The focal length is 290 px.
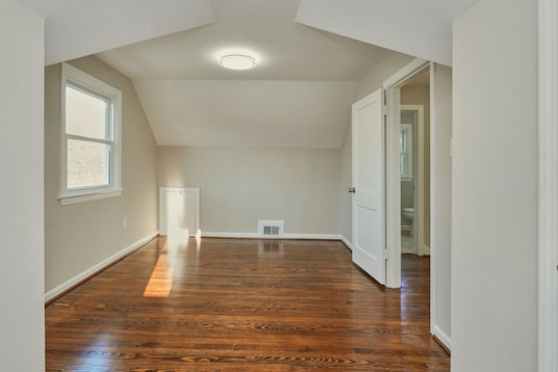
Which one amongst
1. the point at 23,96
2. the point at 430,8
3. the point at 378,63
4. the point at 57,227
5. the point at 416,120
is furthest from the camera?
the point at 416,120

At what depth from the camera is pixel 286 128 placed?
4.31 meters

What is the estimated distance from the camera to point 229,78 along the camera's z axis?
3540 millimetres

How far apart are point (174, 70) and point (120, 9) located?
6.06 feet

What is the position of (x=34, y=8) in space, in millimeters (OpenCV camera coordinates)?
(-1058, -769, 1127)

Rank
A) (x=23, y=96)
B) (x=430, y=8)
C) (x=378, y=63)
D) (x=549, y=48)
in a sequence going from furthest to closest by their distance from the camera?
(x=378, y=63), (x=430, y=8), (x=23, y=96), (x=549, y=48)

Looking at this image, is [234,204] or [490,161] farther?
[234,204]

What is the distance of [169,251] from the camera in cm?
379

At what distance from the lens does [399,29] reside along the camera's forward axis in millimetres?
1538

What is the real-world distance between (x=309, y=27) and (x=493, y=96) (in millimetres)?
1544

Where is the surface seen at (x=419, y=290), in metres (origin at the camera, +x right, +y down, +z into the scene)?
(1.31, 0.98, 2.85)

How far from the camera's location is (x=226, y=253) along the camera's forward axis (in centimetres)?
386

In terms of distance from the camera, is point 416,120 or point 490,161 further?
point 416,120

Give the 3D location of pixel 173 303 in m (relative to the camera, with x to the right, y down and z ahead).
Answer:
(-0.89, 0.98, 2.36)

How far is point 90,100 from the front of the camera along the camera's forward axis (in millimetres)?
2909

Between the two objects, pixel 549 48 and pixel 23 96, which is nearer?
pixel 549 48

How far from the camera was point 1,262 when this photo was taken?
1057 millimetres

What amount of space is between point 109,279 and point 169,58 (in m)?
2.35

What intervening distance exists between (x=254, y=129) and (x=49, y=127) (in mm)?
2605

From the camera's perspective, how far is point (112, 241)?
10.7 ft

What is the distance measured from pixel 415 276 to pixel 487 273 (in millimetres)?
2214

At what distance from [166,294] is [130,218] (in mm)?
1611

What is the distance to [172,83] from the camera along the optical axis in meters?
3.62
